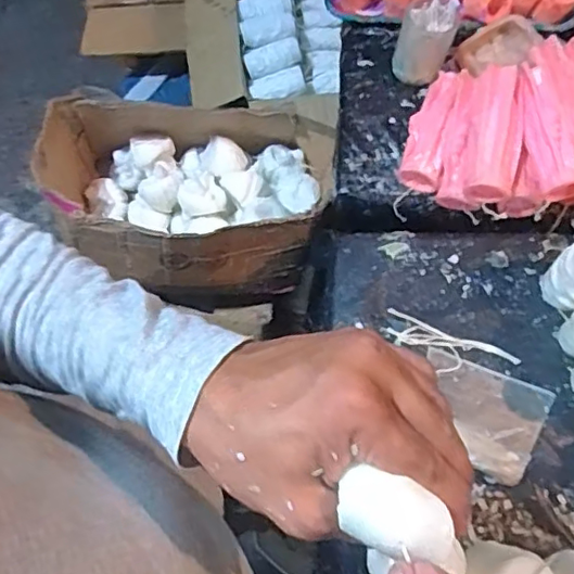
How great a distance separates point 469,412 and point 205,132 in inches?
22.18

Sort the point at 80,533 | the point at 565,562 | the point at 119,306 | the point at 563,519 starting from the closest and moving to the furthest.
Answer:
the point at 80,533 < the point at 119,306 < the point at 565,562 < the point at 563,519

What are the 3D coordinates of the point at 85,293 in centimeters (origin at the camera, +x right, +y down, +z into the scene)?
(-10.3, 0.3, 31.7)

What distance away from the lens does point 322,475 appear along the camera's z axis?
254mm

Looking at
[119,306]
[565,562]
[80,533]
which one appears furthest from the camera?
[565,562]

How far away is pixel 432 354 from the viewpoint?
69.4 cm

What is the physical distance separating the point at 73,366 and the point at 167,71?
122.9 cm

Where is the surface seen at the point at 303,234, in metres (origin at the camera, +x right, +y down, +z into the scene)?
(0.022, -0.071, 0.842)

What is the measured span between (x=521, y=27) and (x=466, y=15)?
0.239ft

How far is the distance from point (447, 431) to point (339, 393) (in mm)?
59

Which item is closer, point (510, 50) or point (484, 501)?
point (484, 501)

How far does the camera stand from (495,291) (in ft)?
2.387

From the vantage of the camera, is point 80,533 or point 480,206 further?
point 480,206

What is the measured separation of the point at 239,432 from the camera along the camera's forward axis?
258mm

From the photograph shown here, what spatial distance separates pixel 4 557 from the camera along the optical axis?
0.215 meters

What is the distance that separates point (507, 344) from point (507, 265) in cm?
9.5

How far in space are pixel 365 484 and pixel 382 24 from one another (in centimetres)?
74.0

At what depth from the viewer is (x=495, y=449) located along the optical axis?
2.172 ft

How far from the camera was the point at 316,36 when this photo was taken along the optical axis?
1281mm

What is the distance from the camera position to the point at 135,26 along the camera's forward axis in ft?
4.433

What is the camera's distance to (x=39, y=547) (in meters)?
0.229

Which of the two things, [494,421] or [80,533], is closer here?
[80,533]

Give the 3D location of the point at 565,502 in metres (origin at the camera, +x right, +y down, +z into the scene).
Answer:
(0.289, 0.223, 0.658)
